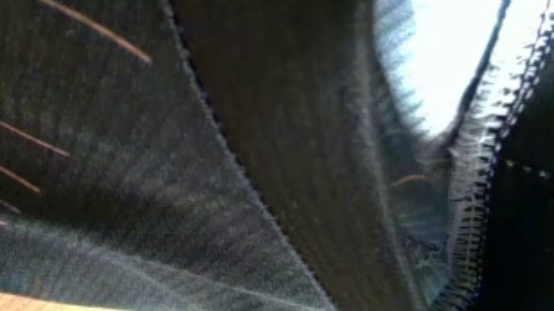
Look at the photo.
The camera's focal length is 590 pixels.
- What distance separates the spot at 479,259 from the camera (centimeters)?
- 10.3 cm
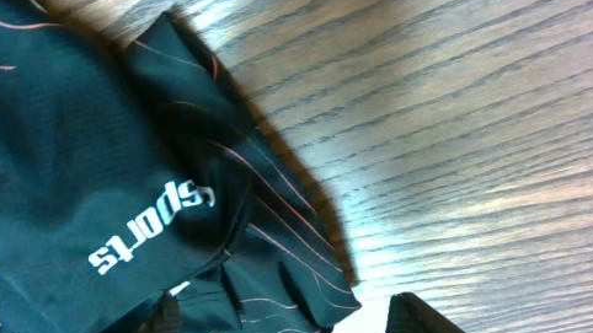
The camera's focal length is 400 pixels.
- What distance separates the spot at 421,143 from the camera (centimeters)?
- 16.0 cm
